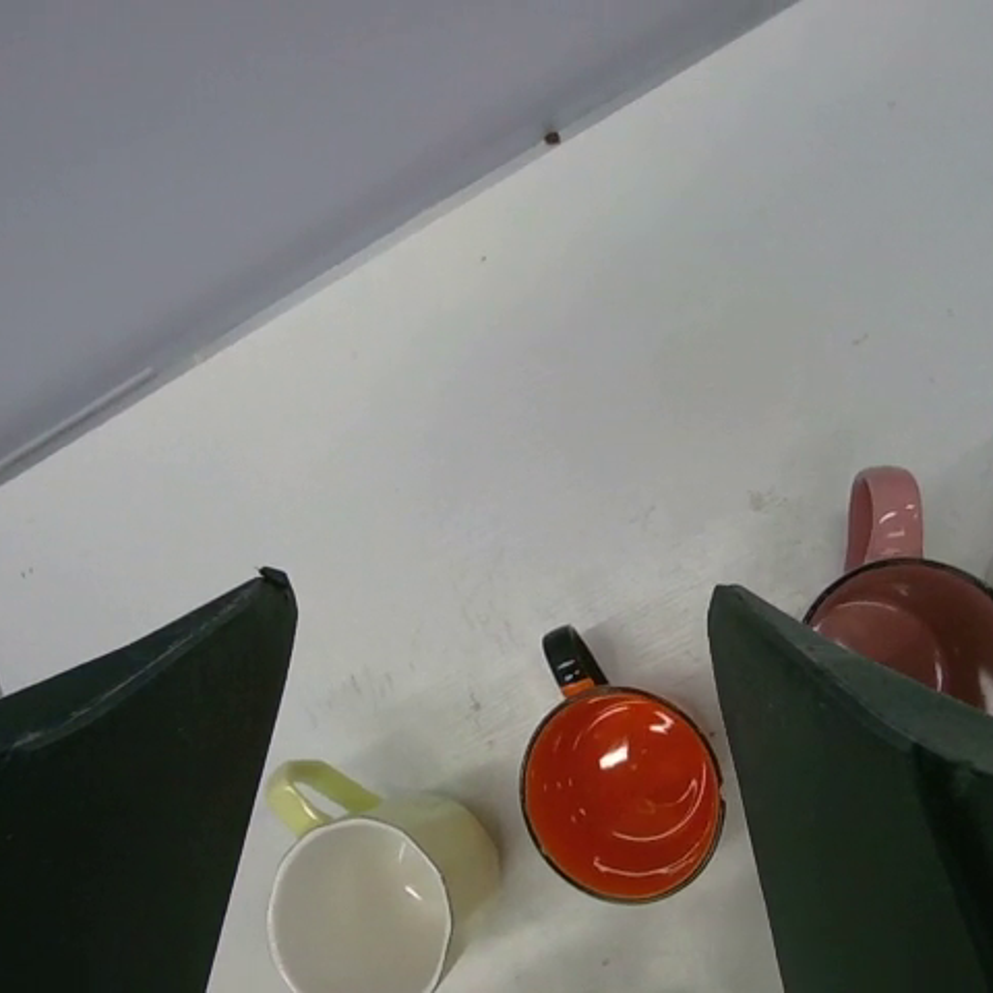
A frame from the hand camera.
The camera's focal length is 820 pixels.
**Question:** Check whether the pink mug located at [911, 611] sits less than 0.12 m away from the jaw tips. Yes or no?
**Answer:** No

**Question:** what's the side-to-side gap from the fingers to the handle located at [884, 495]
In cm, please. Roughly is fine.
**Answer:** Just about 15 cm right.

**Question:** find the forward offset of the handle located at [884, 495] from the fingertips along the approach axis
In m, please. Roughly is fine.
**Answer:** I'd say 0.13 m.

